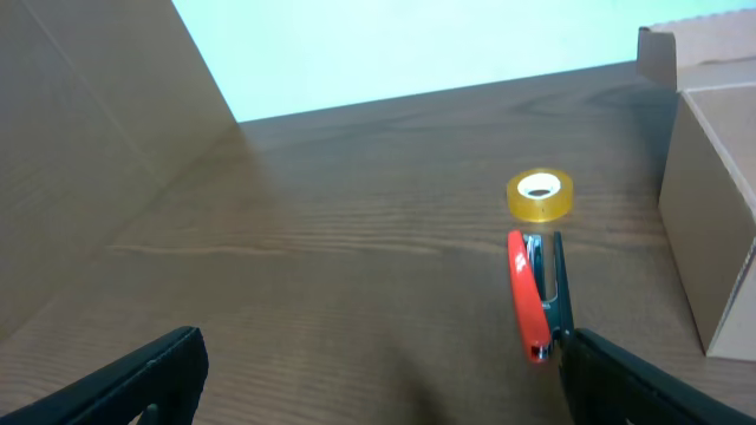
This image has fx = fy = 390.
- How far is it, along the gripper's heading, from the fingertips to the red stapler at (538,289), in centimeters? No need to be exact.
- 14 centimeters in the pointing direction.
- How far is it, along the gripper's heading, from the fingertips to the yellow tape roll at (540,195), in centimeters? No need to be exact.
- 24 centimeters in the pointing direction.
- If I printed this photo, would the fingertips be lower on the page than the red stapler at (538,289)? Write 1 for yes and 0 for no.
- 1.
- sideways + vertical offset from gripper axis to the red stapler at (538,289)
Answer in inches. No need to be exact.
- Move the gripper 4 inches to the right and 4 inches down.
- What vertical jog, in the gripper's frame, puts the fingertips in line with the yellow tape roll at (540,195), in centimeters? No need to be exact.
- Shift 6 centimeters down.
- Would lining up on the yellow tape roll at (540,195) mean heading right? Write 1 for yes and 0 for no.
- 1
